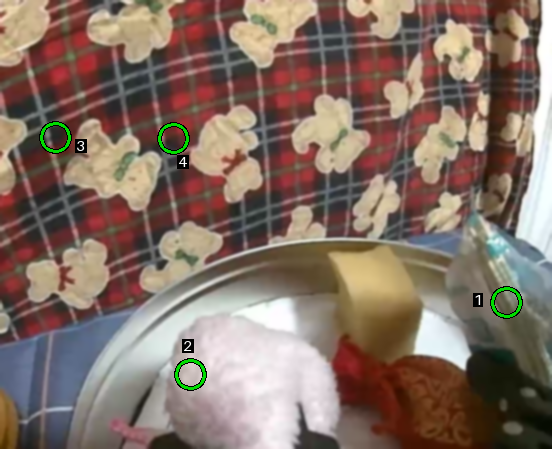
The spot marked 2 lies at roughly 0.097 m from the camera.
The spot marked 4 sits 0.280 m from the camera.
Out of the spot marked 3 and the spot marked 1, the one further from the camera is the spot marked 3.
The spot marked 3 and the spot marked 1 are 0.279 m apart.
